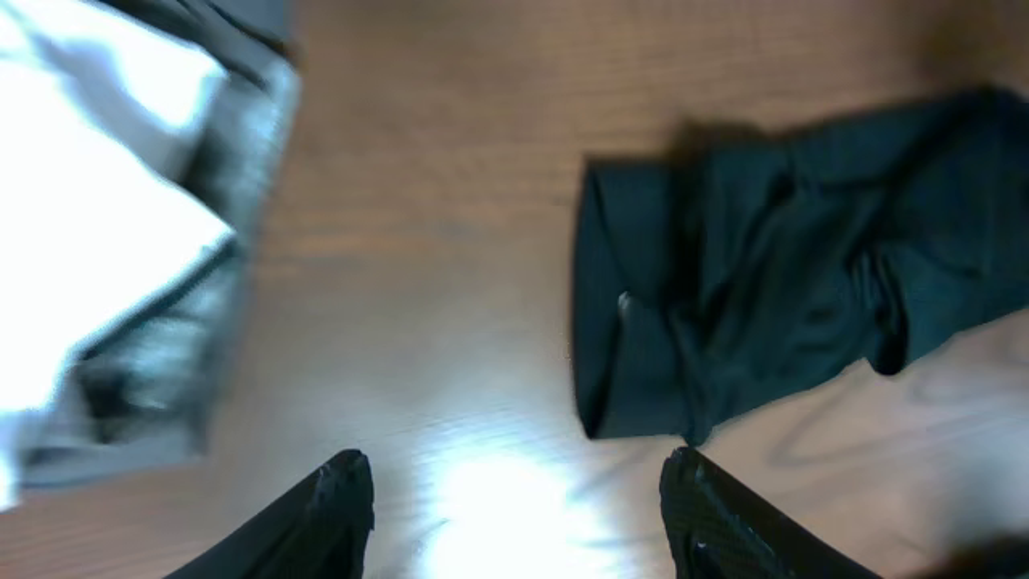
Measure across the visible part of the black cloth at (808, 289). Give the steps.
Actual size ≈ 18.8 cm
Edges: (780, 139), (825, 380)
Size in the image = √((825 - 780)² + (380 - 139)²) = 245 px
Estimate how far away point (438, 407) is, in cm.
35.3
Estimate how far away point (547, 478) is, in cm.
37.3
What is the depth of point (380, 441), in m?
0.346
